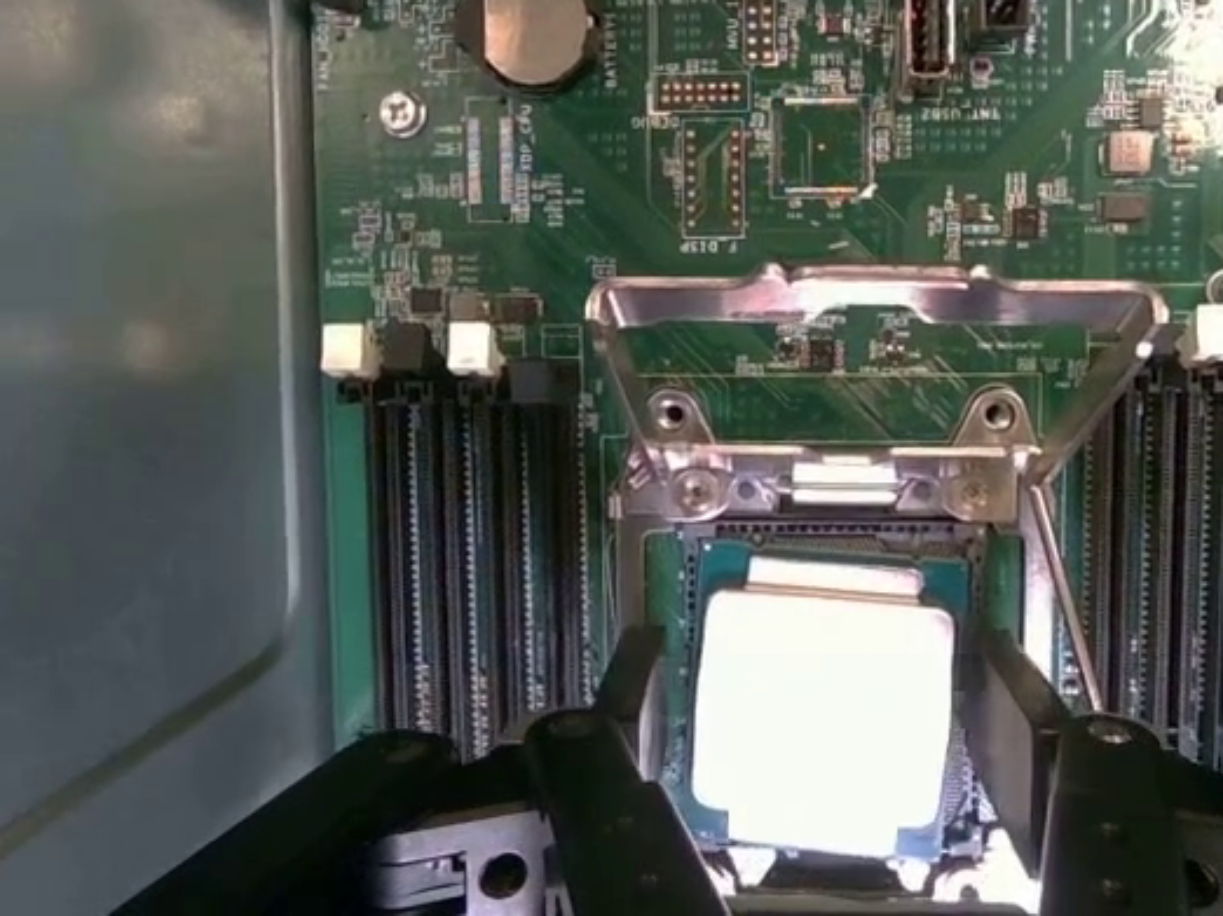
Measured from the camera, the motherboard is 15.8 cm away.
Width-wise, the cpu comes in at 4.4 cm.
The motherboard @ column 701, row 73 and the open socket @ column 694, row 617 are 9.3 cm apart.
The range from the camera to the cpu is 15.6 cm.
